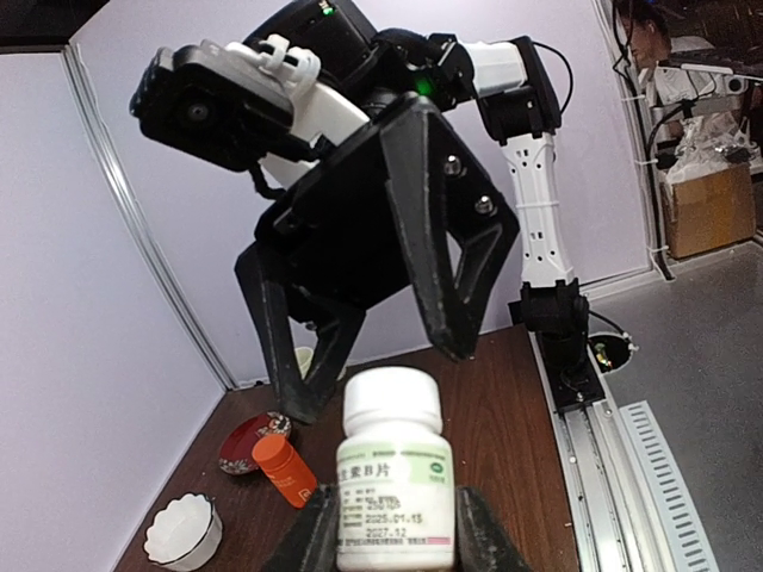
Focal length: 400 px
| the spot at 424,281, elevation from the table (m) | 0.357 |
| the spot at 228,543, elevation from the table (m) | 0.000 |
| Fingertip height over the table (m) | 0.317 |
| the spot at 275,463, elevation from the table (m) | 0.094 |
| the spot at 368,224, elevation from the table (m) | 0.364 |
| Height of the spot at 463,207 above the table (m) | 0.362 |
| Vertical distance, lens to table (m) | 0.398 |
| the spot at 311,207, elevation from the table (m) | 0.381 |
